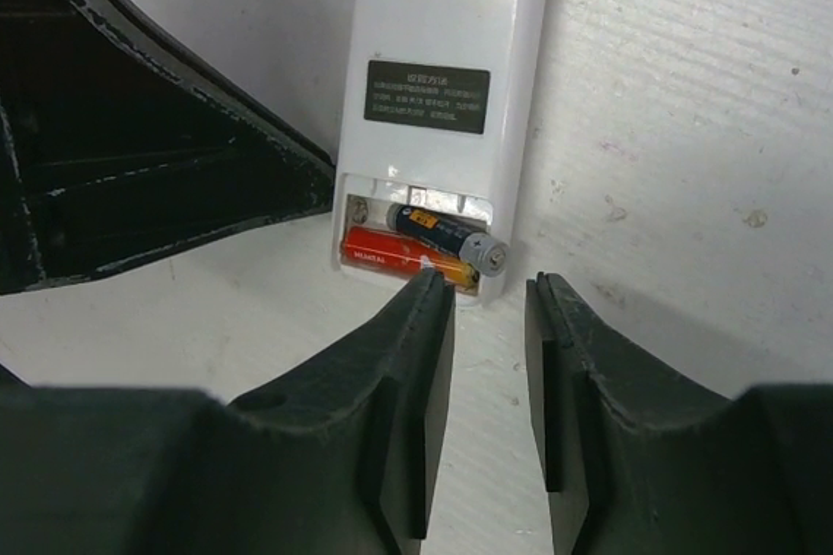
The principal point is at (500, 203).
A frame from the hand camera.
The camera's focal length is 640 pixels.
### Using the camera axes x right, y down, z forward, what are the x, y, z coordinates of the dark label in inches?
-0.9, -1.2, 6.9

